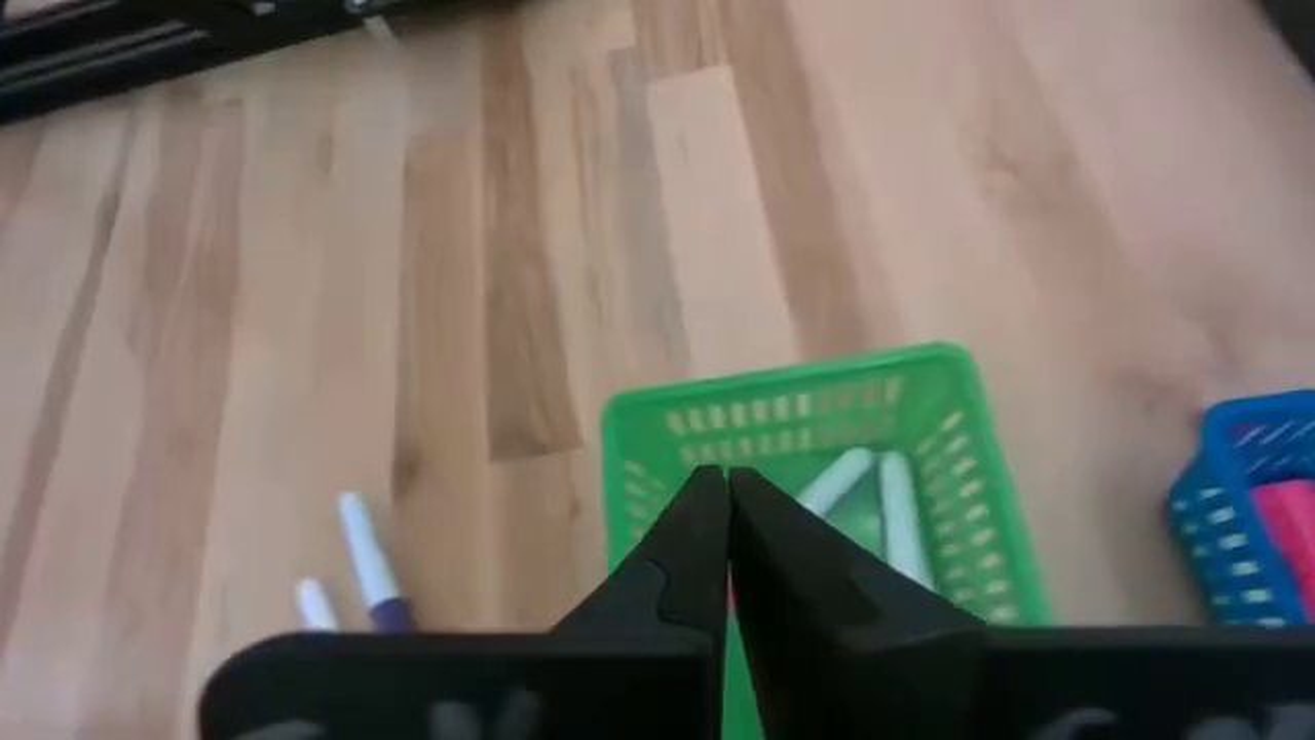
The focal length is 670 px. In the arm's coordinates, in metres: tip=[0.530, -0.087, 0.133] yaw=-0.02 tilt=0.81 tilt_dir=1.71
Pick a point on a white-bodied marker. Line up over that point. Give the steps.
White-bodied marker: at (851, 465)
Going straight down, the gripper lands at: (757, 591)
Error right in the image: about 0.035 m
Error up in the image: about 0.040 m
Image right, in the arm's axes = (cos(yaw), sin(yaw)) = (cos(-0.02), sin(-0.02)) = (1.000, -0.020)
Image up, in the arm's axes = (-sin(yaw), cos(yaw)) = (0.020, 1.000)
Move = error right * image right + error up * image up = 0.035 * (1.000, -0.020) + 0.040 * (0.020, 1.000) = (0.036, 0.039) m
Target = tip + move = (0.530, -0.087) + (0.036, 0.039) = (0.566, -0.048) m
Length of the move = sqrt(0.036^2 + 0.039^2) = 0.053 m
Lined up to begin with (within 0.02 m)? 0.053 >= 0.02, so no
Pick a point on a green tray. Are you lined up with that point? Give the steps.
Green tray: at (773, 420)
Going straight down, the gripper lands at: (757, 591)
Error right in the image: about 0.010 m
Error up in the image: about 0.050 m
Image right, in the arm's axes = (cos(yaw), sin(yaw)) = (cos(-0.02), sin(-0.02)) = (1.000, -0.020)
Image up, in the arm's axes = (-sin(yaw), cos(yaw)) = (0.020, 1.000)
Move = error right * image right + error up * image up = 0.010 * (1.000, -0.020) + 0.050 * (0.020, 1.000) = (0.011, 0.050) m
Target = tip + move = (0.530, -0.087) + (0.011, 0.050) = (0.541, -0.037) m
Length of the move = sqrt(0.011^2 + 0.050^2) = 0.051 m
Lined up (within 0.02 m)? 0.051 >= 0.02, so no
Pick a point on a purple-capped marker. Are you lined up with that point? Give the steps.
Purple-capped marker: at (385, 603)
Going straight down, the gripper lands at: (757, 591)
Error right in the image: about -0.138 m
Error up in the image: about -0.004 m
Image right, in the arm's axes = (cos(yaw), sin(yaw)) = (cos(-0.02), sin(-0.02)) = (1.000, -0.020)
Image up, in the arm's axes = (-sin(yaw), cos(yaw)) = (0.020, 1.000)
Move = error right * image right + error up * image up = -0.138 * (1.000, -0.020) + (-0.004) * (0.020, 1.000) = (-0.138, -0.001) m
Target = tip + move = (0.530, -0.087) + (-0.138, -0.001) = (0.392, -0.088) m
Length of the move = sqrt((-0.138)^2 + (-0.001)^2) = 0.138 m
Lined up (within 0.02 m)? 0.138 >= 0.02, so no
